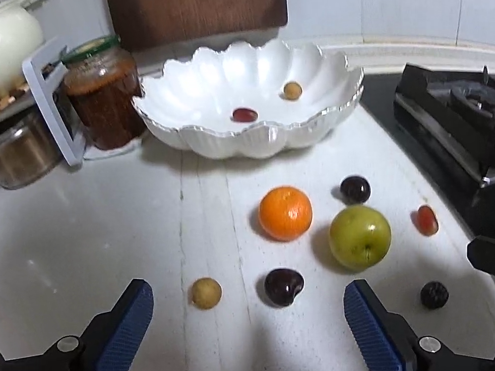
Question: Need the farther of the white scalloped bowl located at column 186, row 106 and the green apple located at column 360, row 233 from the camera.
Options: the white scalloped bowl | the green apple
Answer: the white scalloped bowl

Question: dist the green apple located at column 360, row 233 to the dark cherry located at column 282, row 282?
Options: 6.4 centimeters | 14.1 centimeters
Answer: 6.4 centimeters

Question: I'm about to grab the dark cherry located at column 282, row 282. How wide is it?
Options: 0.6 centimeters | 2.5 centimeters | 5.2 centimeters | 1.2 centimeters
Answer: 2.5 centimeters

